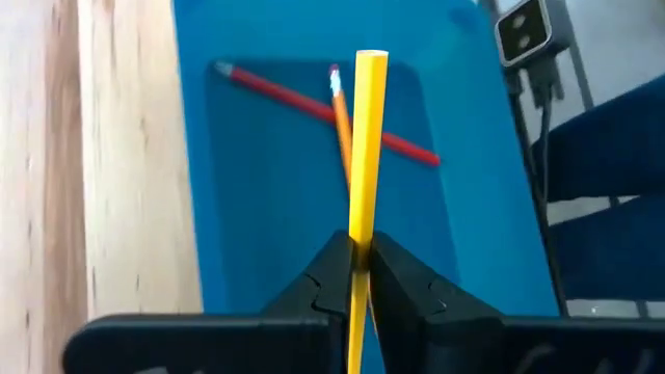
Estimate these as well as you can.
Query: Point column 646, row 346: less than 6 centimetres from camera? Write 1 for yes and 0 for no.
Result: 1
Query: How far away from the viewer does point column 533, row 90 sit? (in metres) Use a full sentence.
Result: Measured from the camera, point column 533, row 90 is 0.284 metres away.
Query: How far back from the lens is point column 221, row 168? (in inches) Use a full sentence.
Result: The estimated depth of point column 221, row 168 from the camera is 8.4 inches.
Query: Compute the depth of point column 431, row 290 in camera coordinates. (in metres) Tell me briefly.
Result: Point column 431, row 290 is at a depth of 0.066 metres.
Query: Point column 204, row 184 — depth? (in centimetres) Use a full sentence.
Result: The distance between the lens and point column 204, row 184 is 20.7 centimetres.
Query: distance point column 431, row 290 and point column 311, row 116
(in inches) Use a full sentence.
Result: A straight line from point column 431, row 290 to point column 311, row 116 would be 7.5 inches long.
